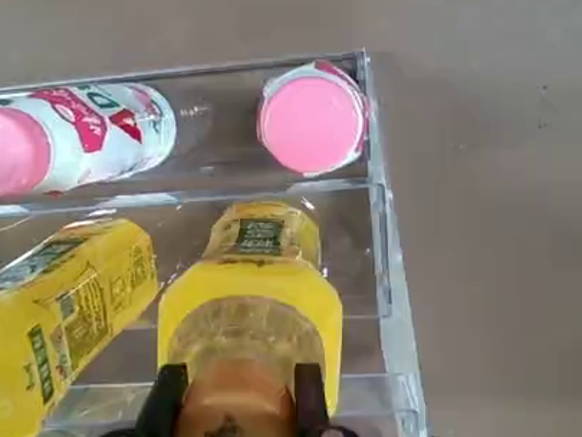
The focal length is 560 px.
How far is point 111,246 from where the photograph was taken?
30.8 cm

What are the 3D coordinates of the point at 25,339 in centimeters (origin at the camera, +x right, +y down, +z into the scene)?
(-9.8, 4.5, 20.4)

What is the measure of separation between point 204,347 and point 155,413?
34 millimetres

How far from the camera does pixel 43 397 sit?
21.0 centimetres

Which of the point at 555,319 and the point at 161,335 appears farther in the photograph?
the point at 555,319

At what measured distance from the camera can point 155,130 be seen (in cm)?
38.2

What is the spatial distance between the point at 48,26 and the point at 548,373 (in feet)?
1.584

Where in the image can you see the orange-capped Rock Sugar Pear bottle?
[249, 319]

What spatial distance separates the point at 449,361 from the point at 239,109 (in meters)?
0.262

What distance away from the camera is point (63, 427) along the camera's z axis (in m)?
0.275

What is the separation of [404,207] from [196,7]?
22.1 cm

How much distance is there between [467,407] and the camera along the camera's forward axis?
0.466m

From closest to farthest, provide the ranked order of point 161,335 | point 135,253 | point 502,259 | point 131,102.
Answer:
1. point 161,335
2. point 135,253
3. point 131,102
4. point 502,259

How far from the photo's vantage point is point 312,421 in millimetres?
119

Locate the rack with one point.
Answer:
(367, 210)

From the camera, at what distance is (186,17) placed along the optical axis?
414 millimetres

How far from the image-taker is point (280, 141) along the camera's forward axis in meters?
0.230

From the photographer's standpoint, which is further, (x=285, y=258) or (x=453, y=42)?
(x=453, y=42)

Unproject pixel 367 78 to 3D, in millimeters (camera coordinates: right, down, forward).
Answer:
(55, -102, 403)
